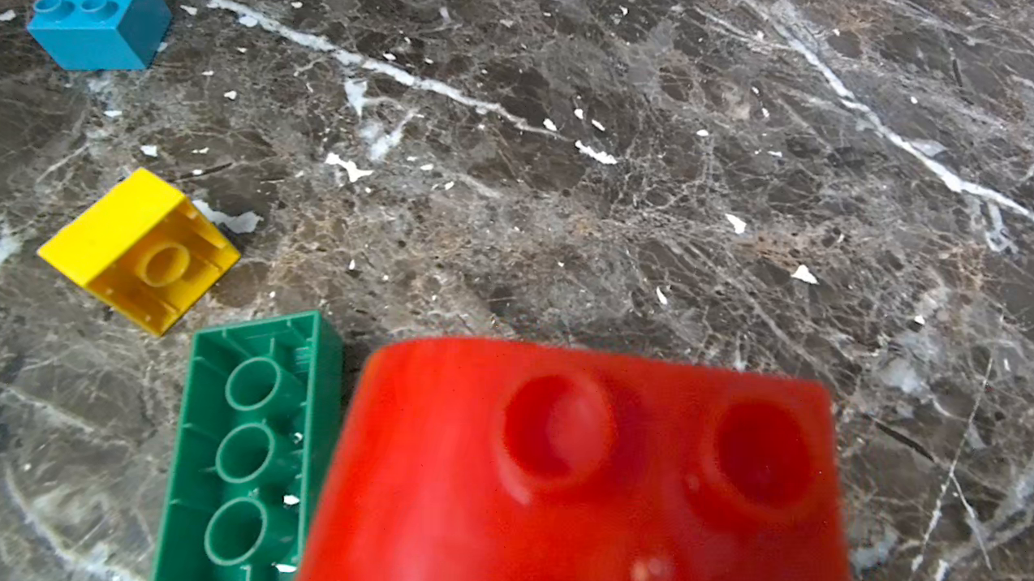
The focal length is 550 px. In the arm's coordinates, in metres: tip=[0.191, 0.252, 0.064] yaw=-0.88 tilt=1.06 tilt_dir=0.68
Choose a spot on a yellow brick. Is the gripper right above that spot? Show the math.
Yellow brick: at (144, 251)
Going straight down, the gripper lands at: (589, 570)
Error right in the image ≈ -0.126 m
Error up in the image ≈ 0.068 m
Image right, in the arm's axes = (cos(yaw), sin(yaw)) = (cos(-0.88), sin(-0.88)) = (0.637, -0.771)
Image up, in the arm's axes = (-sin(yaw), cos(yaw)) = (0.771, 0.637)
Move = error right · image right + error up · image up = -0.126 · (0.637, -0.771) + 0.068 · (0.771, 0.637) = (-0.028, 0.140) m
Goal = tip + move = (0.191, 0.252) + (-0.028, 0.140) = (0.163, 0.392) m
Length of the move = √((-0.028)² + 0.140²) = 0.143 m
Lined up (within 0.02 m)? 0.143 ≥ 0.02, so no
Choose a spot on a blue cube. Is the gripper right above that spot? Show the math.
Blue cube: at (101, 22)
Going straight down, the gripper lands at: (589, 570)
Error right in the image ≈ -0.188 m
Error up in the image ≈ 0.162 m
Image right, in the arm's axes = (cos(yaw), sin(yaw)) = (cos(-0.88), sin(-0.88)) = (0.637, -0.771)
Image up, in the arm's axes = (-sin(yaw), cos(yaw)) = (0.771, 0.637)
Move = error right · image right + error up · image up = -0.188 · (0.637, -0.771) + 0.162 · (0.771, 0.637) = (0.005, 0.248) m
Goal = tip + move = (0.191, 0.252) + (0.005, 0.248) = (0.196, 0.500) m
Length of the move = √(0.005² + 0.248²) = 0.248 m
Lined up (within 0.02 m)? 0.248 ≥ 0.02, so no
